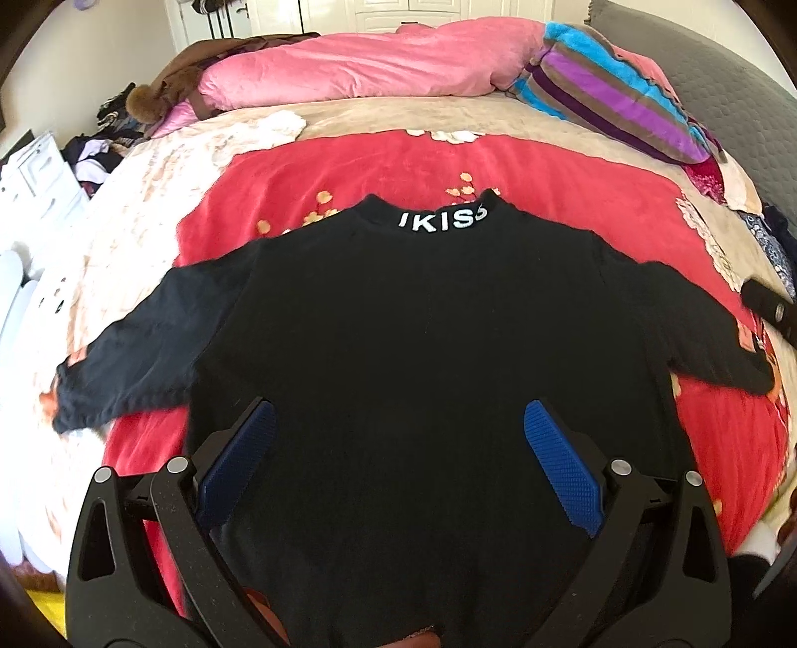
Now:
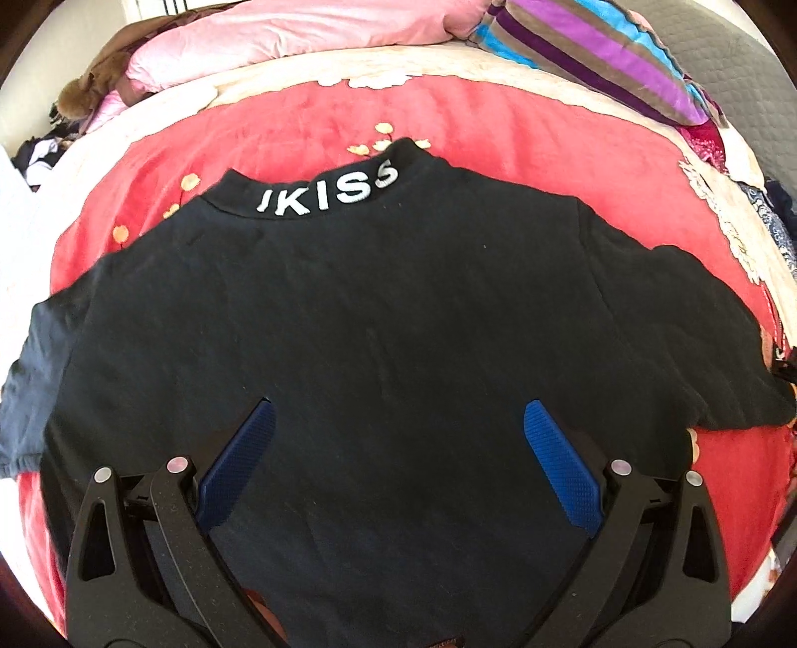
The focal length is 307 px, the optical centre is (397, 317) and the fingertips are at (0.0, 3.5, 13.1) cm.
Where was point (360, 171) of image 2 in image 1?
[468, 208]
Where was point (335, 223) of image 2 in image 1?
[453, 239]
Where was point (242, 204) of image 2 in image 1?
[386, 219]
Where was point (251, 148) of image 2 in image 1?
[374, 179]
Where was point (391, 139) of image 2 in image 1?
[473, 186]
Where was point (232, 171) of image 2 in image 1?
[373, 195]
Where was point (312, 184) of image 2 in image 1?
[437, 213]
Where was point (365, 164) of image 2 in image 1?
[470, 205]
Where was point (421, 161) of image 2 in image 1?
[500, 205]
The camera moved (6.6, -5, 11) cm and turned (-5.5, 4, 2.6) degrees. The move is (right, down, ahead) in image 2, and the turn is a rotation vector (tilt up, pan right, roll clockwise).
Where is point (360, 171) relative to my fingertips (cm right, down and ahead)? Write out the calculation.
Same point in image 1: (468, 208)
Lens distortion: too large to triangulate
Depth by eye ≈ 17.0 cm
Right of the camera ≈ -2.3 cm
Down from the camera ≈ -8.9 cm
From the fingertips = (right, down, depth) - fingertips = (-2.3, -8.9, 17.0) - (0.0, 3.5, 13.1) = (-2.3, -12.4, 3.9) cm
Would the fingertips close on that exact spot? no
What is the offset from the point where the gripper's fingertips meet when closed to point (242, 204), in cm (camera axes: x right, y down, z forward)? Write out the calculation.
Same point in image 1: (386, 219)
Lens distortion: too large to triangulate
Depth by eye ≈ 17.5 cm
Right of the camera ≈ -10.3 cm
Down from the camera ≈ -7.5 cm
From the fingertips = (right, down, depth) - fingertips = (-10.3, -7.5, 17.5) - (0.0, 3.5, 13.1) = (-10.3, -11.0, 4.4) cm
Would the fingertips close on that exact spot? no
